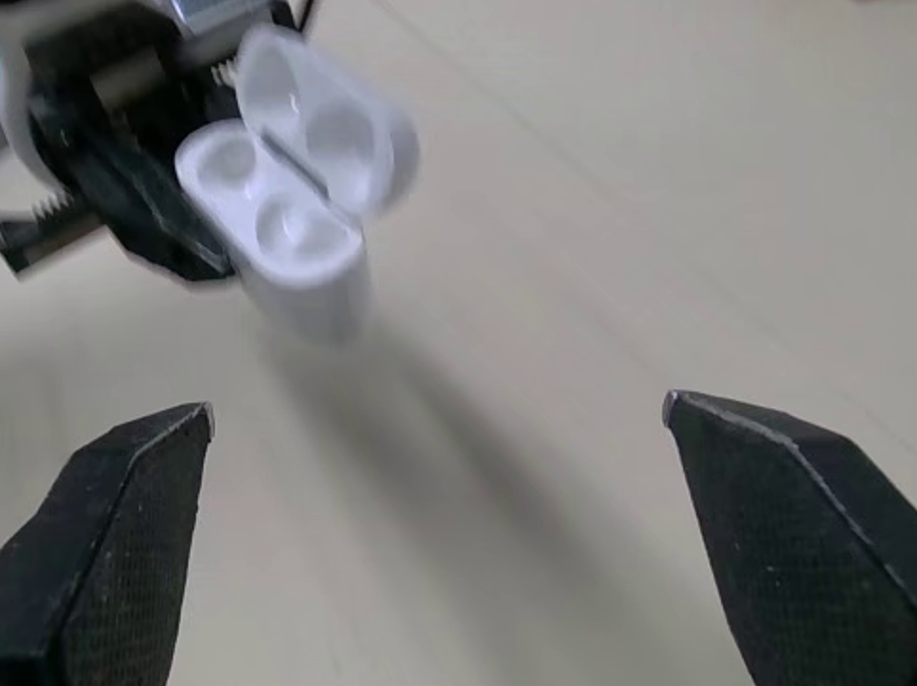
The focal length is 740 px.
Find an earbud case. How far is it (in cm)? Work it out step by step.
Pixel: (288, 183)
Edges: (244, 283), (362, 83)
Span in the image = sqrt((362 - 244)^2 + (283 - 83)^2) = 232 px
Physical span ≈ 4.3 cm
Distance from the camera = focal length * physical span / span in the image = 740 * 4.3 / 232 = 13.7 cm
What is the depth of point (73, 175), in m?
0.194
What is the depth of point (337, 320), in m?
0.144
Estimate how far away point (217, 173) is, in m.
0.150
